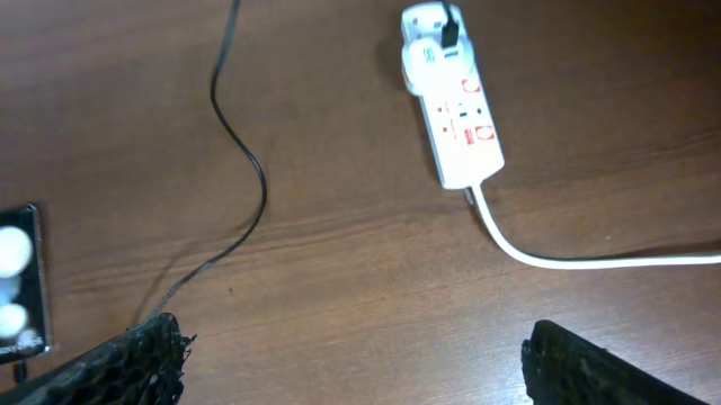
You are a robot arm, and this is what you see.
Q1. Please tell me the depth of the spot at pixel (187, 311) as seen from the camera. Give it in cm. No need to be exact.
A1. 38 cm

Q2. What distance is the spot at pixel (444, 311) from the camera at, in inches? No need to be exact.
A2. 15 in

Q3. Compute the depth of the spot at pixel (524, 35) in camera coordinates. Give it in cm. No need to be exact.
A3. 42 cm

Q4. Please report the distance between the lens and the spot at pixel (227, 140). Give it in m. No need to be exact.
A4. 0.42 m

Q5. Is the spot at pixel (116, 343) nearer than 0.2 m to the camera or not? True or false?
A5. True

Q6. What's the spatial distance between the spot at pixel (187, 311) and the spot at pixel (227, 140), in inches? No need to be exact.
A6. 8 in

